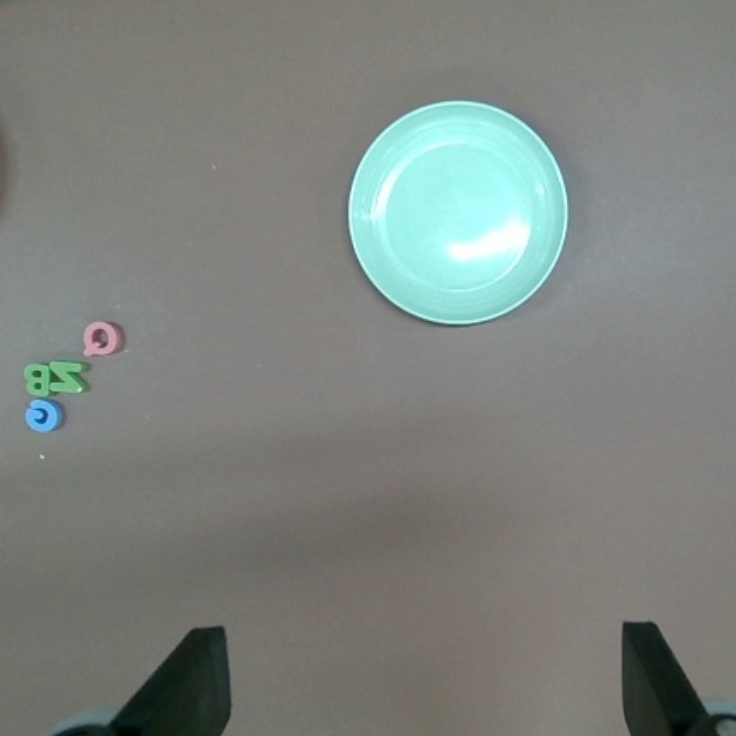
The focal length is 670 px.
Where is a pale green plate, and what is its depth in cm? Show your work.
Location: (459, 204)
Opposite edges: (457, 102), (457, 323)
Apparent span = 323 - 102 = 221 px
Physical span ≈ 19.7 cm
Distance from the camera = focal length · physical span / apparent span = 670 · 19.7 / 221 = 59.7 cm
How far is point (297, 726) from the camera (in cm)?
68.1
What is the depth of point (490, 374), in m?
0.637
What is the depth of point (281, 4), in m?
0.609
